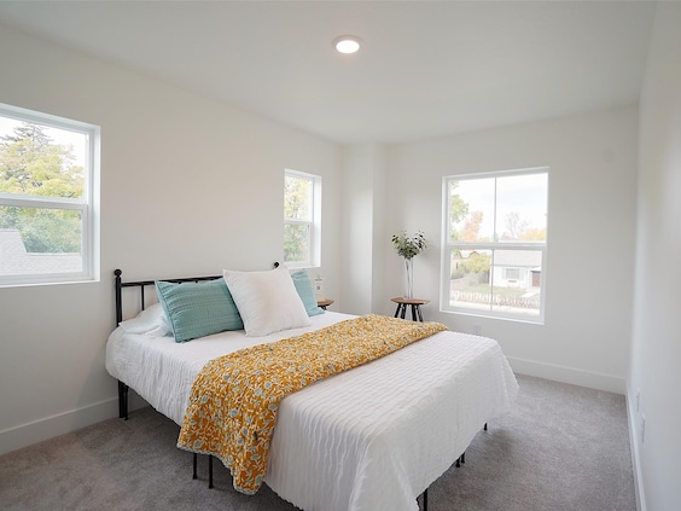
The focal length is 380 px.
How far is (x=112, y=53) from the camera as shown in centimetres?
248

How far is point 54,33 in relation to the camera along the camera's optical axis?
7.35 feet

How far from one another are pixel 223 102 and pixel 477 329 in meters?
3.45

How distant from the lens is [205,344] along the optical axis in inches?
92.5

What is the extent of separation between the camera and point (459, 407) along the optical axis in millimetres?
1901

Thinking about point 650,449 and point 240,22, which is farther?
point 240,22

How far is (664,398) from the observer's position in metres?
1.45

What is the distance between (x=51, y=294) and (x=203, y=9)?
1.99 m

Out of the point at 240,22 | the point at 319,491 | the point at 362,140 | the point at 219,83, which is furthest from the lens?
the point at 362,140

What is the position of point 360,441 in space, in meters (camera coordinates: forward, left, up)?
(1.35, -0.07, -0.67)

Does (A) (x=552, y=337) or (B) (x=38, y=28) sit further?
(A) (x=552, y=337)

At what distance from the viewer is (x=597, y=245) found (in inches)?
140

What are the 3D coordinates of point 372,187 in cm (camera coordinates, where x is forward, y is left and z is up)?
(460, -38, 83)

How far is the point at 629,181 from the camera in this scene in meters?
3.39

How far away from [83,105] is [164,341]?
1.69 meters

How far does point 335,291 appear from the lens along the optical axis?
15.6 feet

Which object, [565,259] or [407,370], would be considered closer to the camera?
[407,370]

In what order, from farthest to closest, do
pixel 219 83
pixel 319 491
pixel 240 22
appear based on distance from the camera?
pixel 219 83
pixel 240 22
pixel 319 491

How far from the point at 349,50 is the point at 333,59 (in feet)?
0.62

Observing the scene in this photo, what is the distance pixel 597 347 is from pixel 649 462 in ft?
6.82

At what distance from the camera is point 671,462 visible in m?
1.24

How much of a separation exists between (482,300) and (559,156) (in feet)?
5.42

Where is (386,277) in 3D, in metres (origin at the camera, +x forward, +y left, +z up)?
(4.82, -0.59, -0.28)
